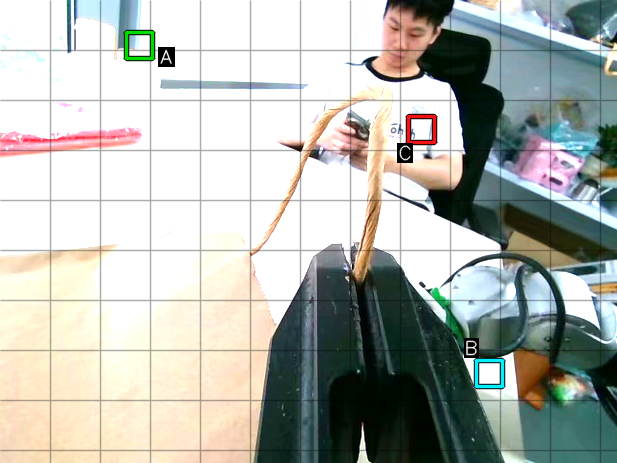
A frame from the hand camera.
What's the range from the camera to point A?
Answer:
Approximately 90.9 centimetres
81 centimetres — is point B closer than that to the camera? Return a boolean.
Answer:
True
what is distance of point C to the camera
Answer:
Approximately 107.9 centimetres
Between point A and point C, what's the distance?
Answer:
Approximately 76.6 centimetres
